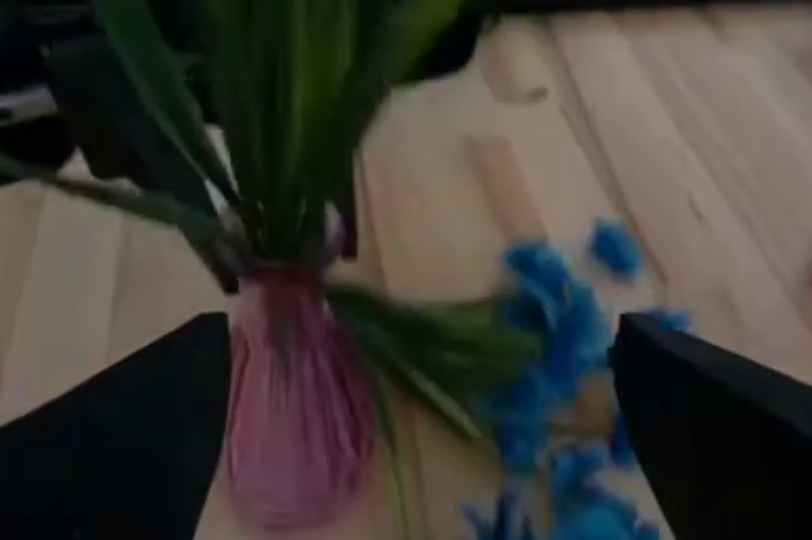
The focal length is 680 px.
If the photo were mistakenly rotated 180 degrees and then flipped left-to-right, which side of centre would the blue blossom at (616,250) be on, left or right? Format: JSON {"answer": "right"}
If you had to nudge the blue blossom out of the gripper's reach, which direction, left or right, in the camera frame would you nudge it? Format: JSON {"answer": "right"}
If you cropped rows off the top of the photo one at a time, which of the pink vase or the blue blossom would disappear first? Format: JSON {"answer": "the blue blossom"}
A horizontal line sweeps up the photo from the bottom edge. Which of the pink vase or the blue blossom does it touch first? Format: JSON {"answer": "the pink vase"}
